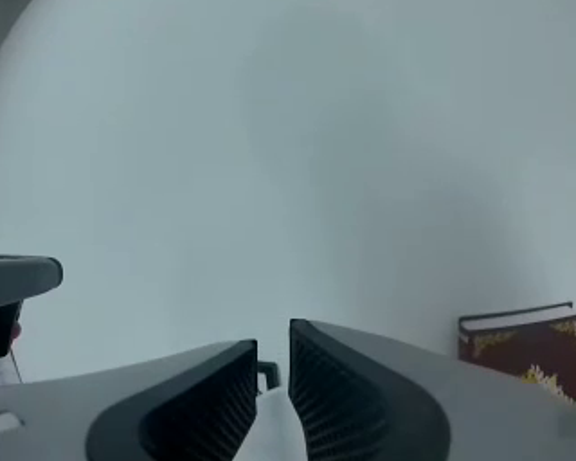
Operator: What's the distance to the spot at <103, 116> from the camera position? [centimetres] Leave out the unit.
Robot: 55.2
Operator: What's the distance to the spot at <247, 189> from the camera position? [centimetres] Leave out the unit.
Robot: 42.1
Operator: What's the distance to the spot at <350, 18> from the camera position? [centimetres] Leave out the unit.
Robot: 34.0
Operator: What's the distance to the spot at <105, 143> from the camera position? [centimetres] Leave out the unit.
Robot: 55.1
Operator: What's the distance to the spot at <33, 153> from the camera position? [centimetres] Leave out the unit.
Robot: 72.3
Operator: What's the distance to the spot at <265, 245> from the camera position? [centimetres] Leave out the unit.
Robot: 41.6
